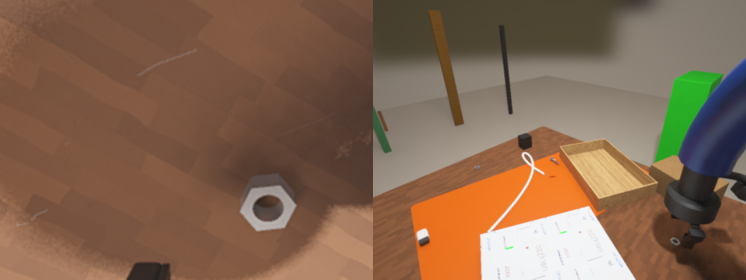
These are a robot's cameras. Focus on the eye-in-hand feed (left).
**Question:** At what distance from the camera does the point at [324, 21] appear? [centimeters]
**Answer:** The depth is 12.3 cm.

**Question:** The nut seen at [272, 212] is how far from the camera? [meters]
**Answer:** The depth is 0.148 m.

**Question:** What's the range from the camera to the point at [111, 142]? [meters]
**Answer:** Close to 0.149 m.

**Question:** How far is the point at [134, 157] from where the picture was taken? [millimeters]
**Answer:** Looks like 150 mm.

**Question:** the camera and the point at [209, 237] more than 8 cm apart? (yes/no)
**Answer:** yes

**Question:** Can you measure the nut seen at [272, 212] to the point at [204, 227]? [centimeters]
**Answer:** Just about 2.5 cm.

